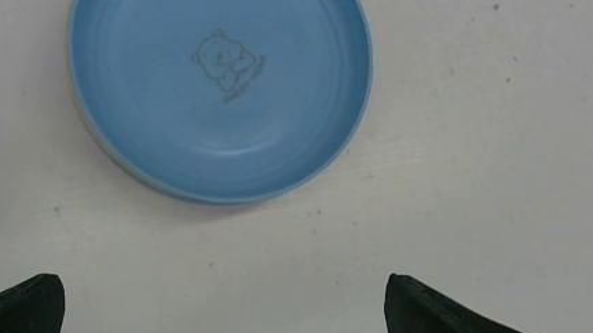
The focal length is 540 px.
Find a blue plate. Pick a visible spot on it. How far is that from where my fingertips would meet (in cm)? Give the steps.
Where the fingertips would meet: at (221, 287), depth ≈ 14.9 cm
Blue plate: at (222, 50), depth ≈ 38.9 cm
Ahead = object depth − fingertip depth = 38.9 − 14.9 = 24.0 cm
Right of the fingertips ≈ -0.9 cm
Down from the fingertips ≈ -14.5 cm
Total distance = √(ahead² + right² + down²) = √(24.0² + (-0.9)² + (-14.5)²) = 28.1 cm
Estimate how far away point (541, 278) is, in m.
0.449
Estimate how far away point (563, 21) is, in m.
0.461
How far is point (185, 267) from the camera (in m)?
0.414
